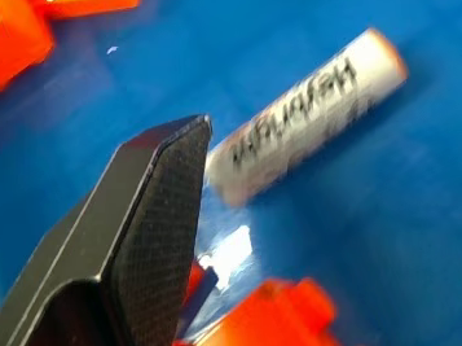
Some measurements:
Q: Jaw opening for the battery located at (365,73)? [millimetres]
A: About 14 mm
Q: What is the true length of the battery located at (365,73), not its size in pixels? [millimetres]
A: About 50 mm
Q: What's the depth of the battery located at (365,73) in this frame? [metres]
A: About 0.110 m
